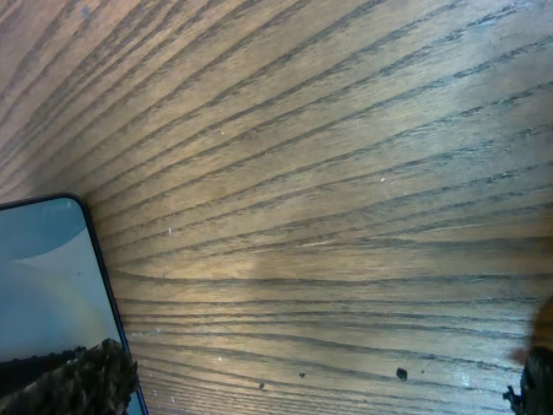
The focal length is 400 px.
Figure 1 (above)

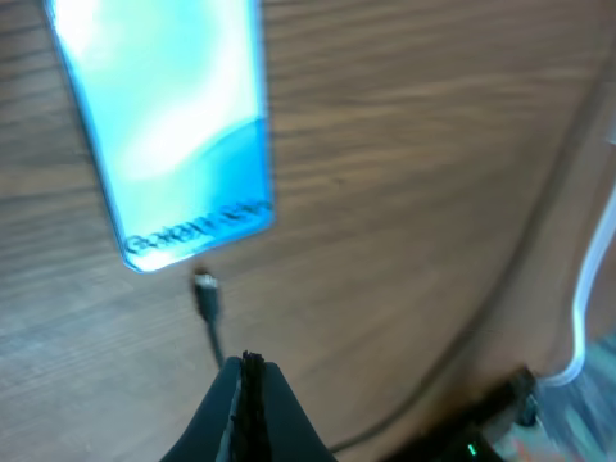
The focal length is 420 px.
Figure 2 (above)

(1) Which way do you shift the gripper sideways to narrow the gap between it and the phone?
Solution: left
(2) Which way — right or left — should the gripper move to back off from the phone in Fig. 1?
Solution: right
